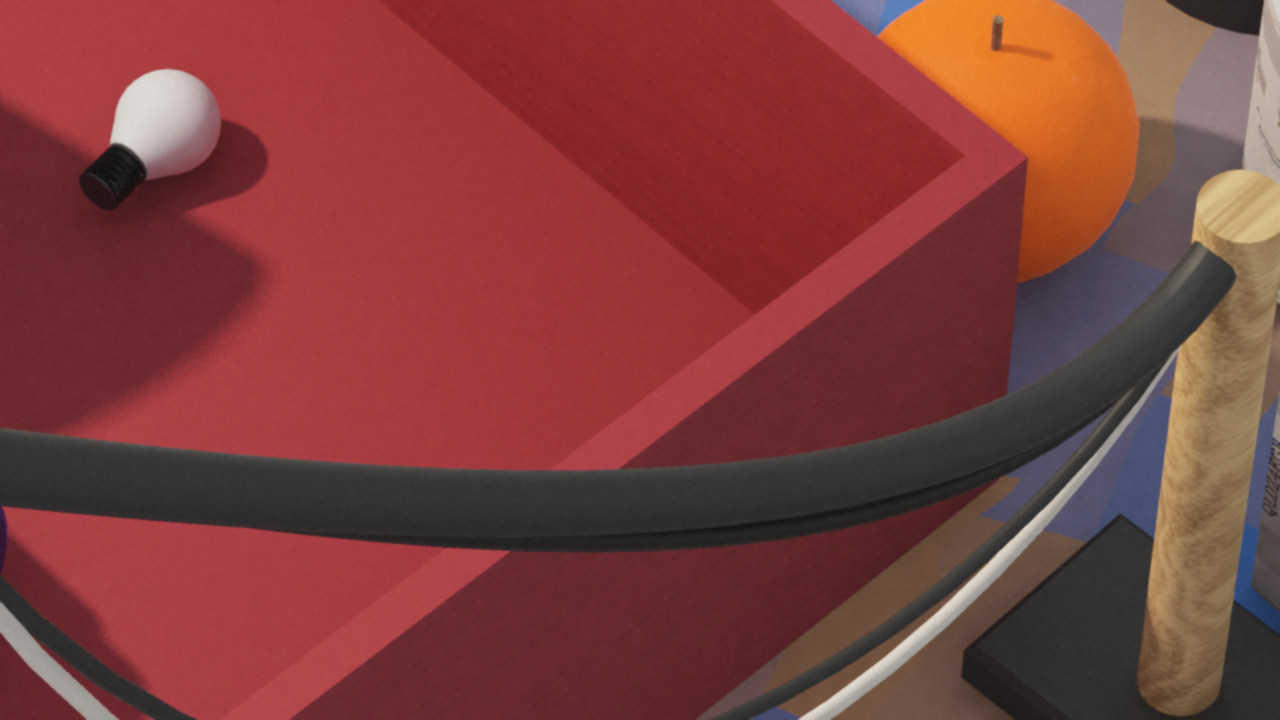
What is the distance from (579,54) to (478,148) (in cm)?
5.0

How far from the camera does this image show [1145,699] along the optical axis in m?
1.351

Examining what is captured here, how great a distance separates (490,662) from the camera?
127.2 centimetres

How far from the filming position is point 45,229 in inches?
56.92

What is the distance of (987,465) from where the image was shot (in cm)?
118.1

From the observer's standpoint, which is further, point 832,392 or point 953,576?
point 832,392

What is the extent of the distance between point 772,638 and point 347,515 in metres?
0.391

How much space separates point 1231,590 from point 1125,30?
0.217m

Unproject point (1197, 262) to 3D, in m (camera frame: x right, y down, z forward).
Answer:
(0.113, -0.020, 1.218)

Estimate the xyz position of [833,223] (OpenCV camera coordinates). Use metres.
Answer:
(0.044, -0.031, 1.375)

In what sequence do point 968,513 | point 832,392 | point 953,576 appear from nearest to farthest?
point 953,576 → point 832,392 → point 968,513

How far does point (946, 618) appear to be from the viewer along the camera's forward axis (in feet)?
4.016

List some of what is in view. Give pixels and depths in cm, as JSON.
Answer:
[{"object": "bulb", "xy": [154, 136], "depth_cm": 143.7}]

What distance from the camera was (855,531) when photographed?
1.365m

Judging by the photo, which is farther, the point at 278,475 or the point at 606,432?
the point at 606,432

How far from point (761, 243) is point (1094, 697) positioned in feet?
0.455

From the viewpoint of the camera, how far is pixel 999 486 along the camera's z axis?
1.405m

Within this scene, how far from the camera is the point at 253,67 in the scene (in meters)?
1.477
